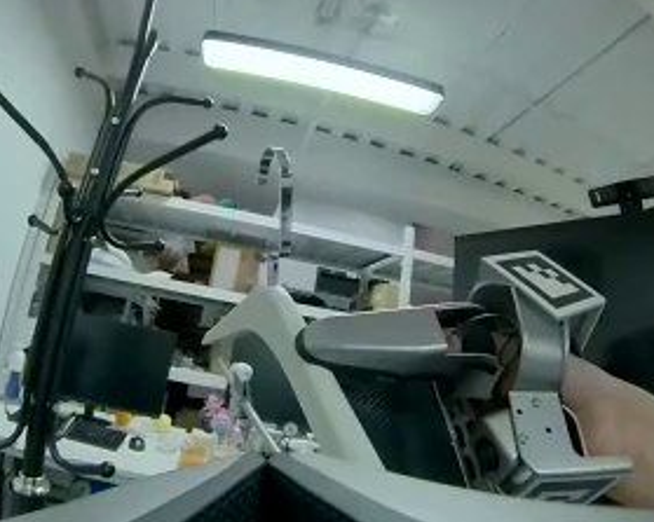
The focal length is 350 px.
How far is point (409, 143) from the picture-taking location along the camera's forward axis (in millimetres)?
2673

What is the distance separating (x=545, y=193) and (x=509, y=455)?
3547 millimetres

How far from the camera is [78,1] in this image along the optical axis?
133.6 centimetres

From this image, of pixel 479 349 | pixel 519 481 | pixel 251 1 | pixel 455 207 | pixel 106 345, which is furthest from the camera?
pixel 455 207

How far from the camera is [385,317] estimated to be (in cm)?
18.8

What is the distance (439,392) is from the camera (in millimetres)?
200

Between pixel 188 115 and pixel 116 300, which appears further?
pixel 188 115

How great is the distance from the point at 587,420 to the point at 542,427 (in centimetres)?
3.3

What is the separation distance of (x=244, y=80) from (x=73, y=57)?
1107 mm

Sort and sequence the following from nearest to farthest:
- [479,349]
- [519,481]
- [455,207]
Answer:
[519,481] < [479,349] < [455,207]

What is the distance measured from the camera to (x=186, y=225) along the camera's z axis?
2.063 metres

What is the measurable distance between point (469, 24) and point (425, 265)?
1.390 meters

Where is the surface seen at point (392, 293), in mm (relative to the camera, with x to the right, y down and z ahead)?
(371, 183, 1992)

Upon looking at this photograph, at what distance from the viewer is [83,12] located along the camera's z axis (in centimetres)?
142.3

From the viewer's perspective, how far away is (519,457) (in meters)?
0.142

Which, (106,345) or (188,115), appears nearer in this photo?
(106,345)

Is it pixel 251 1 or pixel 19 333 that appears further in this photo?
pixel 251 1

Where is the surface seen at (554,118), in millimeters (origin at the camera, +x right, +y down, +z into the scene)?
(1634, -1007, 2274)

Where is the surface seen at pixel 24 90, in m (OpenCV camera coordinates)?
(-1.325, -0.798, 1.155)

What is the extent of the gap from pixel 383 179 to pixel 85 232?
103.58 inches

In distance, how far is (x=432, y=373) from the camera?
6.93 inches

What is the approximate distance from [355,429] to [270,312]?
0.098 meters

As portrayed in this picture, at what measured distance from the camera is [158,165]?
456mm
